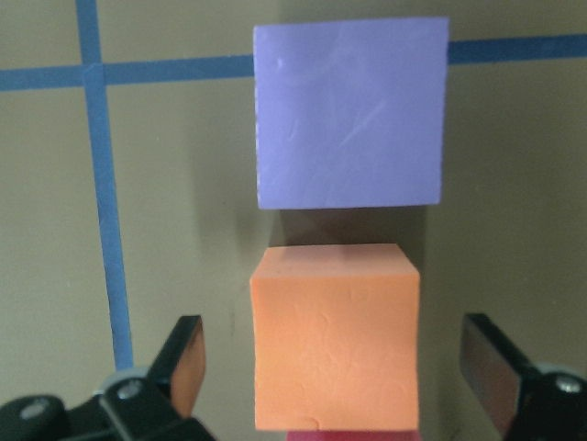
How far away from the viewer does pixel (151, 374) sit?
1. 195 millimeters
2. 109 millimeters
2
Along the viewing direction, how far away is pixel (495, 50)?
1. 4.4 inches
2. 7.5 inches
2
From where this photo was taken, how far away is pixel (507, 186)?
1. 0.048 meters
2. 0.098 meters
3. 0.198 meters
3
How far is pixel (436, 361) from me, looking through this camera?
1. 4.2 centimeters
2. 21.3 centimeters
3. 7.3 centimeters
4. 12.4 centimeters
2
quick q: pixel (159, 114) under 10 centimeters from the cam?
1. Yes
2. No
2
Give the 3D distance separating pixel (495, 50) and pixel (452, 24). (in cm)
2.2 centimeters
